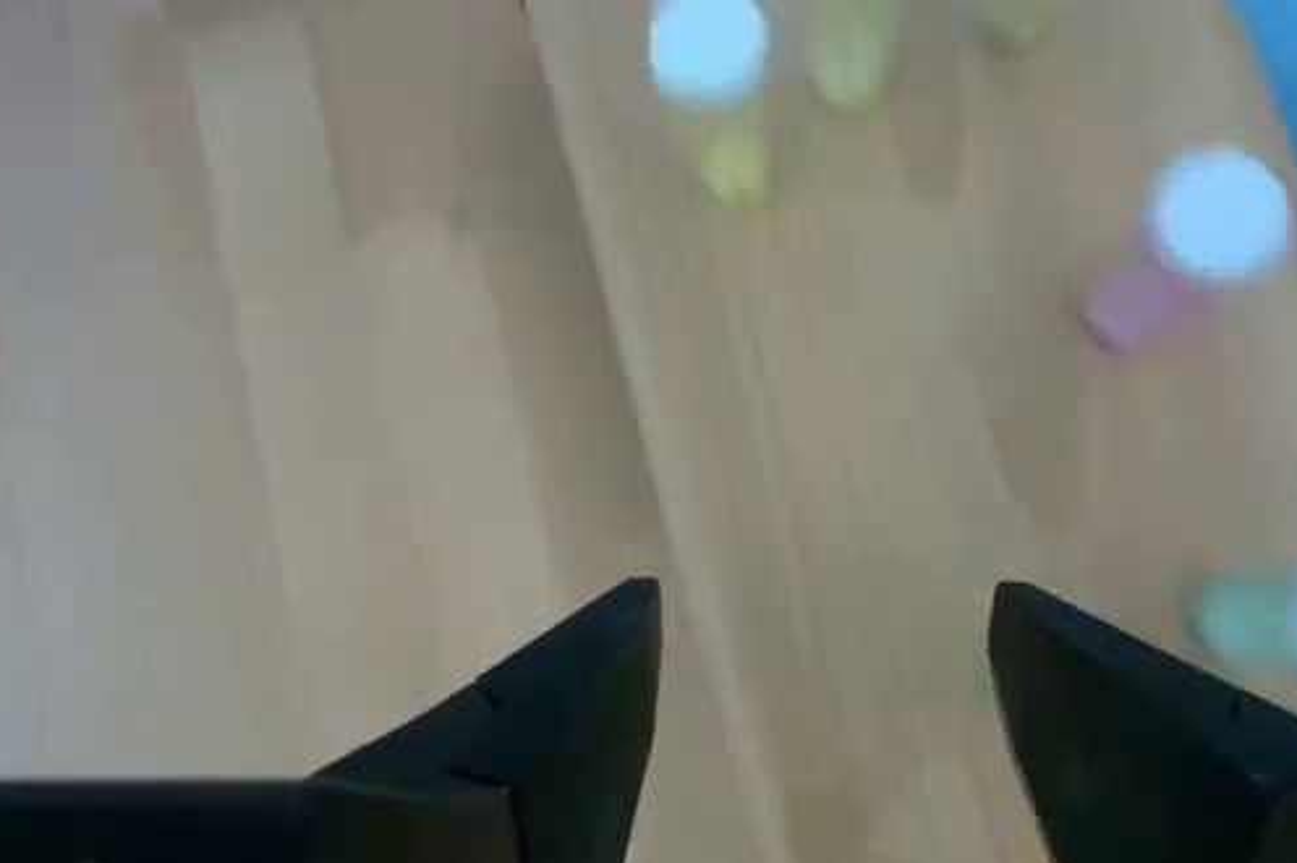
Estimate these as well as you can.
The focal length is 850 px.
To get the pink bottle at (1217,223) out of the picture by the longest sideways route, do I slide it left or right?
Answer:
left
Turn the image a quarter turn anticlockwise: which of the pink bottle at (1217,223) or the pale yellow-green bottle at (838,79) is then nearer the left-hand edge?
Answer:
the pale yellow-green bottle
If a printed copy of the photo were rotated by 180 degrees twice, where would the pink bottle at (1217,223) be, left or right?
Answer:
right
